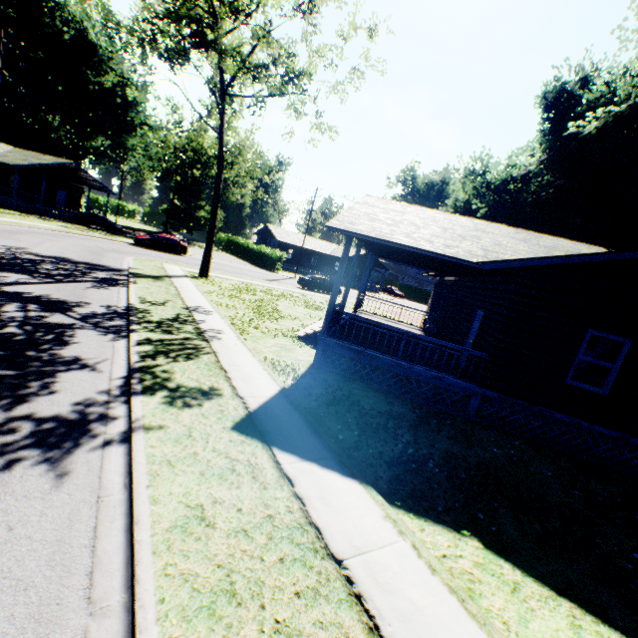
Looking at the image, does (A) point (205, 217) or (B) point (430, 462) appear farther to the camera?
(A) point (205, 217)

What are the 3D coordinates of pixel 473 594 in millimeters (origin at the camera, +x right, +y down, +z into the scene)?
(1930, 3455, 3998)

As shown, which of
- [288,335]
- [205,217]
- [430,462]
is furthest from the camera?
[205,217]

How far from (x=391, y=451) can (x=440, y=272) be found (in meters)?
14.3

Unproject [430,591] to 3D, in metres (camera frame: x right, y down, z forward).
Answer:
(1.32, 3.23, 3.78)

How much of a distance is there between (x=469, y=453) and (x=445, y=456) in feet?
3.01

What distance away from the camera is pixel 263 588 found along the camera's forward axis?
331 cm

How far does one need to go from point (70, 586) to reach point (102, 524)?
68 cm

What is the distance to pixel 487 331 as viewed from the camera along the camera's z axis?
10.0 meters

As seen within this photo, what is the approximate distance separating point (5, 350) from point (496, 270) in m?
12.3

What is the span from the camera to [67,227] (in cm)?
2981

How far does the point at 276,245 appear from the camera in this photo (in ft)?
174

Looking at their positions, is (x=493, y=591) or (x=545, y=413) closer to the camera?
(x=493, y=591)

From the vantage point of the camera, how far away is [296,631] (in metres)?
3.02

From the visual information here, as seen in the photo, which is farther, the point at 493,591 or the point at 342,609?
the point at 493,591

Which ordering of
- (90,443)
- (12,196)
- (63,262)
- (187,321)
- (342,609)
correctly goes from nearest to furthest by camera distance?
(342,609) → (90,443) → (187,321) → (63,262) → (12,196)

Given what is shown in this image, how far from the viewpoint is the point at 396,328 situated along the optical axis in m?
9.90

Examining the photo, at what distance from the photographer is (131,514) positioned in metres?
3.85

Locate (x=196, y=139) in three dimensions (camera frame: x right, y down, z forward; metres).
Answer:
(-17.25, -25.42, 45.06)

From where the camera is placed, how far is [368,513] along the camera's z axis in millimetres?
4727

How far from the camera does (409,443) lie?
726 centimetres

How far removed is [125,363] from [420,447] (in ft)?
23.2

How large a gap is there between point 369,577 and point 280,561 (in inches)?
42.1
